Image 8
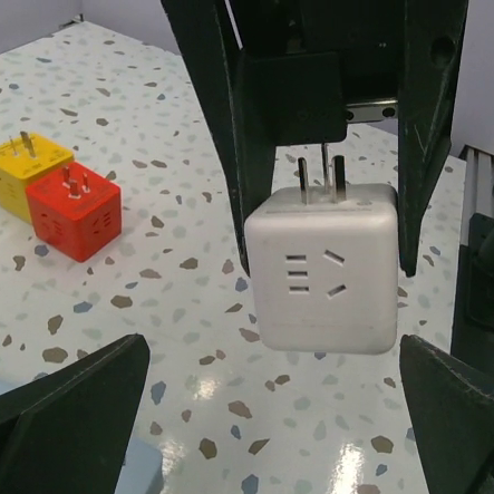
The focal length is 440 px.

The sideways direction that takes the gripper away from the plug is left.
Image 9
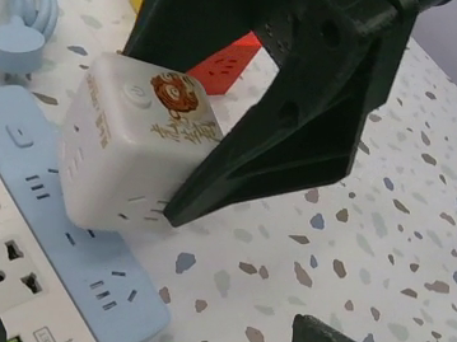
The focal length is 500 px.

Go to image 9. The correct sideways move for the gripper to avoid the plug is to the right.
